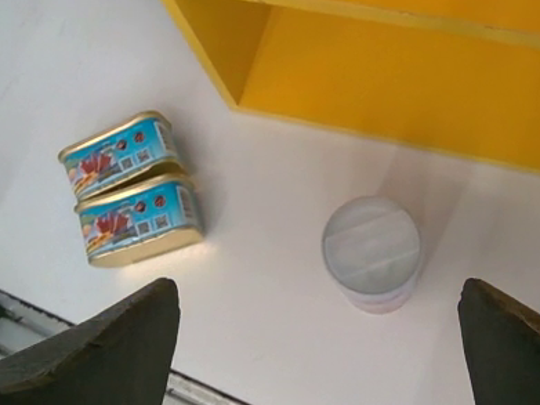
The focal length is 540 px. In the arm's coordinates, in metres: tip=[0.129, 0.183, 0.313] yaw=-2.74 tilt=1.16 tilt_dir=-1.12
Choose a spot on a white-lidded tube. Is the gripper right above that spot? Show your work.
White-lidded tube: at (370, 235)
Spot straight below the gripper: (361, 344)
Gap right in the picture ≈ 0.012 m
Gap up in the picture ≈ 0.061 m
Picture right, in the arm's axes = (cos(yaw), sin(yaw)) = (cos(-2.74), sin(-2.74)) = (-0.920, -0.391)
Picture up, in the arm's axes = (-sin(yaw), cos(yaw)) = (0.391, -0.920)
Move = gap right × picture right + gap up × picture up = 0.012 × (-0.920, -0.391) + 0.061 × (0.391, -0.920) = (0.013, -0.061) m
Goal = tip + move = (0.129, 0.183) + (0.013, -0.061) = (0.142, 0.122) m
Distance to move = √(0.013² + (-0.061)²) = 0.062 m
Lined up (within 0.02 m)? 0.062 ≥ 0.02, so no
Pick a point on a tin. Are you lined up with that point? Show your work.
Tin: at (134, 151)
Spot straight below the gripper: (361, 344)
Gap right in the picture ≈ -0.189 m
Gap up in the picture ≈ 0.159 m
Picture right, in the arm's axes = (cos(yaw), sin(yaw)) = (cos(-2.74), sin(-2.74)) = (-0.920, -0.391)
Picture up, in the arm's axes = (-sin(yaw), cos(yaw)) = (0.391, -0.920)
Move = gap right × picture right + gap up × picture up = -0.189 × (-0.920, -0.391) + 0.159 × (0.391, -0.920) = (0.236, -0.072) m
Goal = tip + move = (0.129, 0.183) + (0.236, -0.072) = (0.365, 0.111) m
Distance to move = √(0.236² + (-0.072)²) = 0.247 m
Lined up (within 0.02 m)? 0.247 ≥ 0.02, so no
